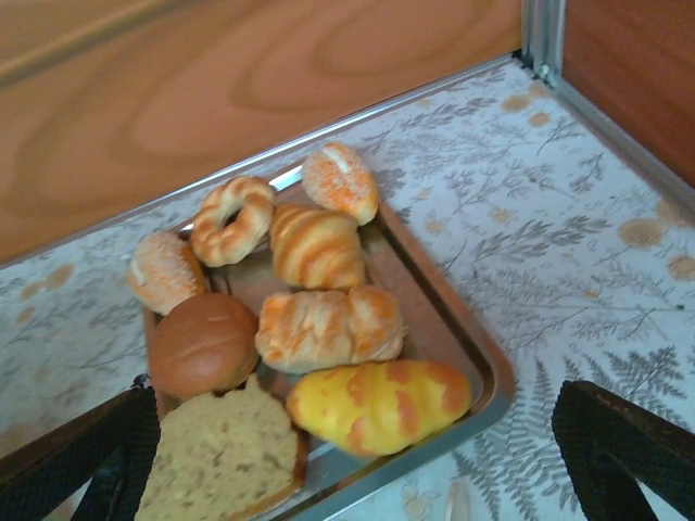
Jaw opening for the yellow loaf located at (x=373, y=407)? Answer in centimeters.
5.6cm
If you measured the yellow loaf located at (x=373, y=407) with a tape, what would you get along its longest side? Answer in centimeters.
12.0cm
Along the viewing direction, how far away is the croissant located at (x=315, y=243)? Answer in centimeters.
35.0cm
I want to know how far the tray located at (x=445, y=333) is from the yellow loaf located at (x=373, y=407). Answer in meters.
0.089m
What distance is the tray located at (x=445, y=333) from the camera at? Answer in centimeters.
31.7cm
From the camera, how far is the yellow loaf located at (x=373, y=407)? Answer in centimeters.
26.0cm
